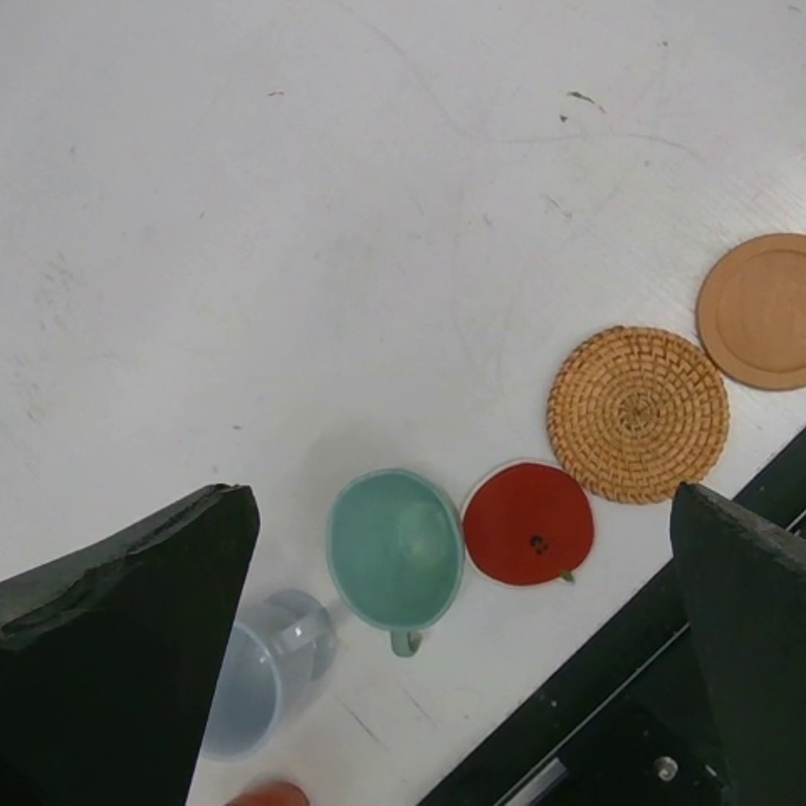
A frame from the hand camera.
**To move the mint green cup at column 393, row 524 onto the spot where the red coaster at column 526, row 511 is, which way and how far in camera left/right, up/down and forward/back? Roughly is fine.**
Right 86 mm, up 11 mm, back 13 mm

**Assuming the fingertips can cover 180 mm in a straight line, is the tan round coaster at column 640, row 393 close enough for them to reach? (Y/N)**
N

